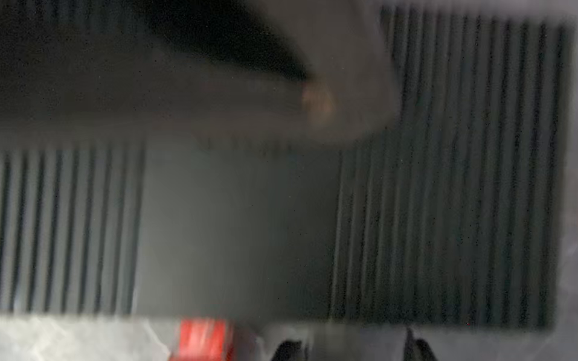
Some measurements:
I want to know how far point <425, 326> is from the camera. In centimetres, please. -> 8.6
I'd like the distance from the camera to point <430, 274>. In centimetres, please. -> 8.4
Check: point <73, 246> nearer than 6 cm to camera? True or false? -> False
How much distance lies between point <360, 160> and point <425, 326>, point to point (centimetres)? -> 3.6
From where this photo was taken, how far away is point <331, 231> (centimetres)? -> 8.5
